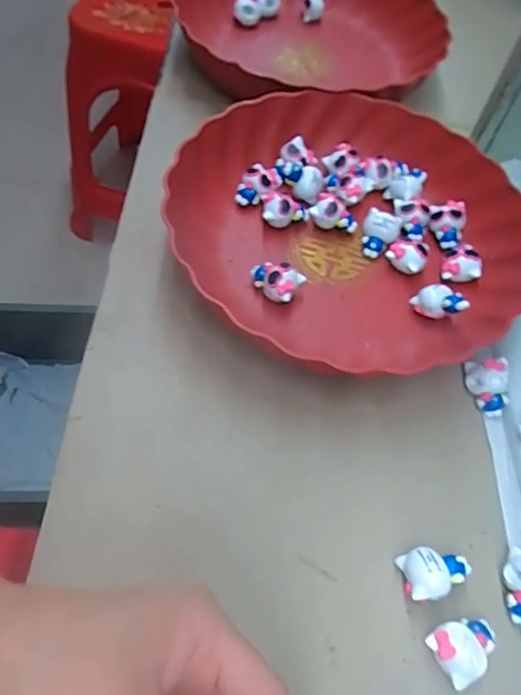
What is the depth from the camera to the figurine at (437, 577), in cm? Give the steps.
Edge pixels: (396, 567), (471, 567)
Real span across the line of sight ≈ 3.9 cm
Span in pixels = 471 - 396 = 75 px
Focal length ≈ 560 px
Distance from the camera = focal length · real span / span in pixels = 560 · 3.9 / 75 = 29.1 cm
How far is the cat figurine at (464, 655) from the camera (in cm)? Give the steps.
Edge pixels: (440, 624), (477, 681)
Real span across the line of sight ≈ 3.3 cm
Span in pixels = √((477 - 440)² + (681 - 624)²) = 68 px
Distance from the camera = focal length · real span / span in pixels = 560 · 3.3 / 68 = 27.2 cm
